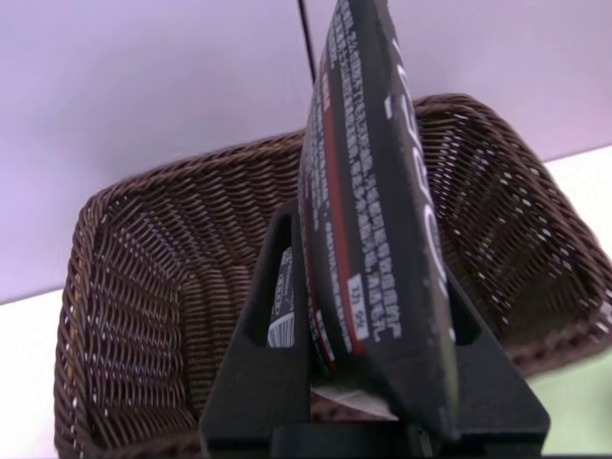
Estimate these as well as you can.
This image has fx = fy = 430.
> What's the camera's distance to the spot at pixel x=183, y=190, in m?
0.320
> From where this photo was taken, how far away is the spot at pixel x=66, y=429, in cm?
21.3
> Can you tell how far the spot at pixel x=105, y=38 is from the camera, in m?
0.253
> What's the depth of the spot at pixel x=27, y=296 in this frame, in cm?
41.5
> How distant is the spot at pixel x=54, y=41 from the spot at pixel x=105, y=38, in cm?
2.9
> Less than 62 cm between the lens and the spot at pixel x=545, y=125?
Yes.
